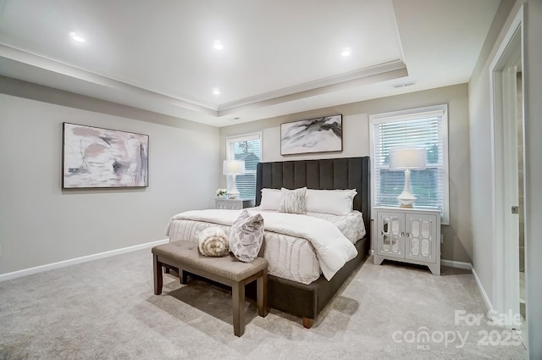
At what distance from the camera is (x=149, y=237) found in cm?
441

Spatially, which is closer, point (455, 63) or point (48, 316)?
point (48, 316)

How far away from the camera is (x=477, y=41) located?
7.44ft

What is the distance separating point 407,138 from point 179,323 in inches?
146

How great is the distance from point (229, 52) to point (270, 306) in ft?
8.79

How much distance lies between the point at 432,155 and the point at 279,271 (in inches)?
112

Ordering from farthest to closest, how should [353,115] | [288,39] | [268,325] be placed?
[353,115]
[288,39]
[268,325]

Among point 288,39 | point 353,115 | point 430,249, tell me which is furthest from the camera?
point 353,115

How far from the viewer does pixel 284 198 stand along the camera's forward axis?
3.83 metres

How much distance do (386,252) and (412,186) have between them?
106 cm

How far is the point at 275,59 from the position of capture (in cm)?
292

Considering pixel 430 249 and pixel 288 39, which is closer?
pixel 288 39

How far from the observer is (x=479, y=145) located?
2.57m

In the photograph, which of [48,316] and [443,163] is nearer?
[48,316]

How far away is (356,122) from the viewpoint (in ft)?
13.1

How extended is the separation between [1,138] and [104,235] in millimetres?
1765

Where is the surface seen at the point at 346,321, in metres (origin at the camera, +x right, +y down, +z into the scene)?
(0.64, 1.19, 2.04)

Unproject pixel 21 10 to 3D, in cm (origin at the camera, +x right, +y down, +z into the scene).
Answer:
(-209, -142, 203)

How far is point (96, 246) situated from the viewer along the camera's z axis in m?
3.74

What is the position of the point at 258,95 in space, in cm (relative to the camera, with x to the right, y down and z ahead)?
(-21, -147, 421)

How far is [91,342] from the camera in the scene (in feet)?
5.94

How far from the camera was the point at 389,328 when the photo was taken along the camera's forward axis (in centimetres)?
194

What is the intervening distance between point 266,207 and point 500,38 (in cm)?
333
